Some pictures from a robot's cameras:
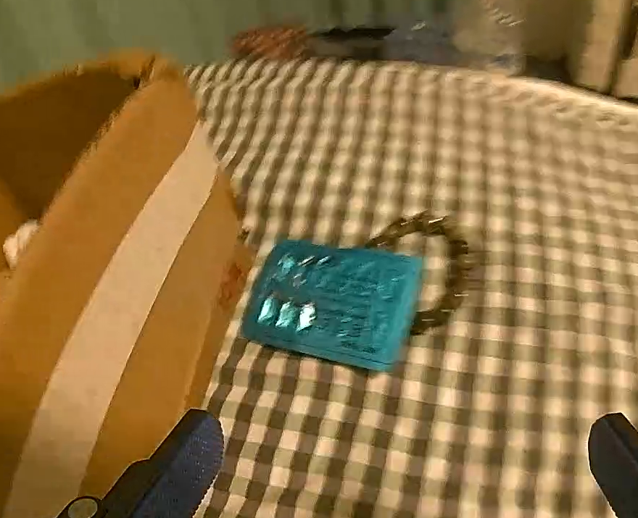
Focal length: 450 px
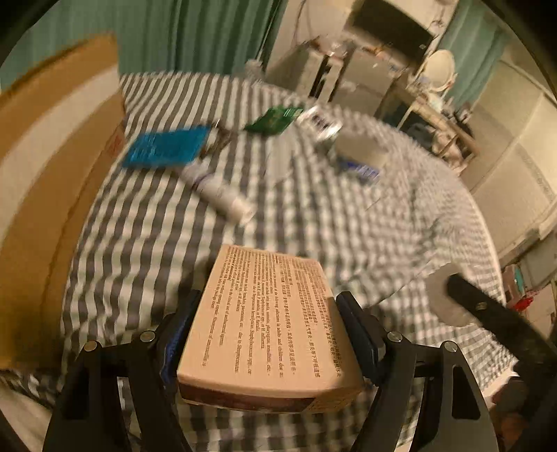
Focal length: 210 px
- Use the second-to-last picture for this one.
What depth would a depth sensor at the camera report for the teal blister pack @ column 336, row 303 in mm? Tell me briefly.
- Close to 219 mm.
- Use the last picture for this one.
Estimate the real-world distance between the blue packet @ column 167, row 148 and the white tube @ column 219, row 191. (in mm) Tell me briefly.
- 97 mm or so.
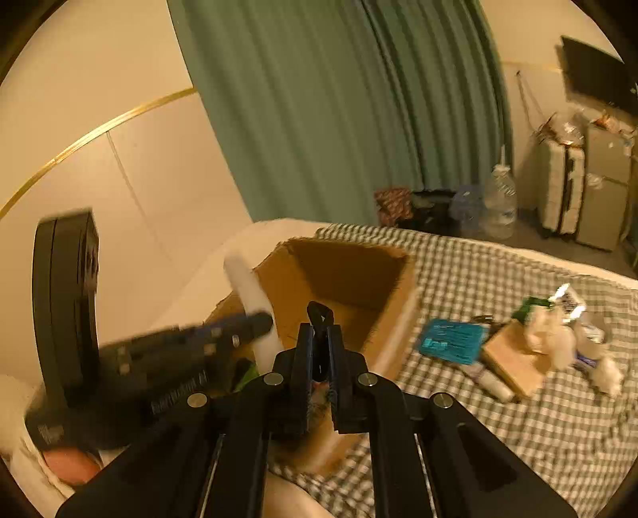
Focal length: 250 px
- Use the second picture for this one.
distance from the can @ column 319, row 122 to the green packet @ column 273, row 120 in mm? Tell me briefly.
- Roughly 117 mm in a straight line.
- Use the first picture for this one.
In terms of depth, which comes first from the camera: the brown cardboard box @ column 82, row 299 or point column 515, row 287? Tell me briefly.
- The brown cardboard box @ column 82, row 299, it seems.
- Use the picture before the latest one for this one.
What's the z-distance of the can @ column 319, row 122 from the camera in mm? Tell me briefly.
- 338 mm from the camera.
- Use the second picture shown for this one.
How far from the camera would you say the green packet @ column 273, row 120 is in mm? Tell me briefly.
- I'd say 268 mm.
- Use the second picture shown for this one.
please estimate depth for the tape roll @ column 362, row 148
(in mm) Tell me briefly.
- I'd estimate 265 mm.
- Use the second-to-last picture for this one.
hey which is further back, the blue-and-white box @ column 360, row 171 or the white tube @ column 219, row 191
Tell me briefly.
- The blue-and-white box is farther.
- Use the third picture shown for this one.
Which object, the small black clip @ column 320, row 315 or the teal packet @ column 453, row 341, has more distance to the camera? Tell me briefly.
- The teal packet sits farther back.
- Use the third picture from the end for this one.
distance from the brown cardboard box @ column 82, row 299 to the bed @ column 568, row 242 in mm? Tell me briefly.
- Around 242 mm, point to point.
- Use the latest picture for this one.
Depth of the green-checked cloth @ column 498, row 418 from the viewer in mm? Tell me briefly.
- Estimated at 196 mm.
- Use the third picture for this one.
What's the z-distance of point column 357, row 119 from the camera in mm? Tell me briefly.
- That's 1261 mm.
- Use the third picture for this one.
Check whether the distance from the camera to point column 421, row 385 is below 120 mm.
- No
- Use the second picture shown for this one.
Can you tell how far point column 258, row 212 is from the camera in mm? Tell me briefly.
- 219 mm, roughly.
